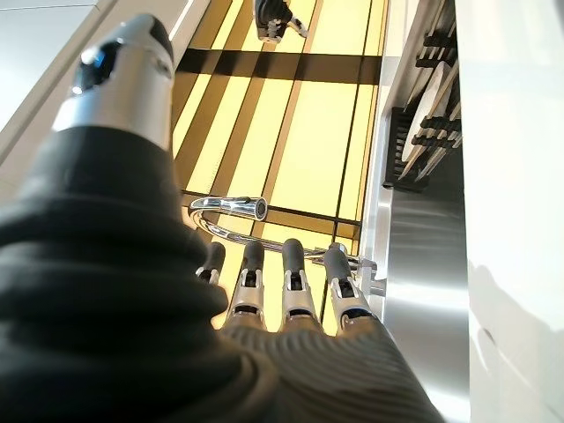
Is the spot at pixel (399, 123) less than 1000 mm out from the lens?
Yep.
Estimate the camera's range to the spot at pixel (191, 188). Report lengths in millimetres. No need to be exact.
Around 879 mm.
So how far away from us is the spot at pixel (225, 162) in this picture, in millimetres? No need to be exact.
Around 889 mm.
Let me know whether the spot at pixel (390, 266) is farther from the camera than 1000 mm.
Nope.
